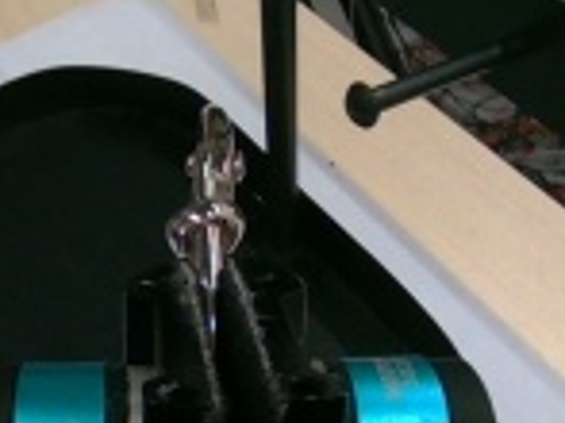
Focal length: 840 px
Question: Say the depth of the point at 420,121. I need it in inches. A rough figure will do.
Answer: 18 in

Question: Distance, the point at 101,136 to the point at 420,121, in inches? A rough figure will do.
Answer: 7 in

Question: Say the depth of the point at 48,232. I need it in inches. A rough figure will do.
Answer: 15 in

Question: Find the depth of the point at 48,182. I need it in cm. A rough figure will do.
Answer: 40 cm

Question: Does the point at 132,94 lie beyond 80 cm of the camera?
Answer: no

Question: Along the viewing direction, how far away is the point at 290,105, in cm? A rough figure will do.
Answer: 31 cm

